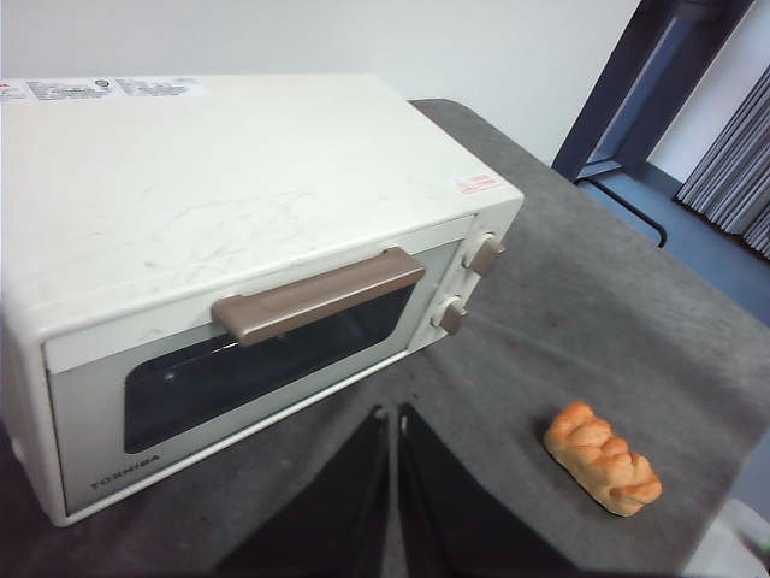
Moving the handle at (255, 318) and the bread at (619, 478) only sideways so that one eclipses the other as seen from the camera, which does the eclipsing, the handle at (255, 318) or the bread at (619, 478)? Answer in JSON. Answer: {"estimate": "the handle"}
In a copy of this image mirrored left-to-right, is the handle at (255, 318) to the left or right of the bread at (619, 478)? Answer in JSON. Answer: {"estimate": "right"}
Going from the top of the image toward the bottom, which do you get to later: the handle at (255, 318) or the bread at (619, 478)? Answer in JSON. Answer: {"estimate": "the bread"}
Scanning the photo from top to bottom, do you reach the handle at (255, 318) before the bread at (619, 478)? Answer in JSON. Answer: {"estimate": "yes"}
If the handle at (255, 318) tows the bread at (619, 478) behind it, which way is the pair heading in the image, left or right? Answer in JSON. Answer: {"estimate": "left"}
If someone said the handle at (255, 318) is nearer the camera than the bread at (619, 478), would they be right or wrong? Answer in JSON. Answer: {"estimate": "right"}
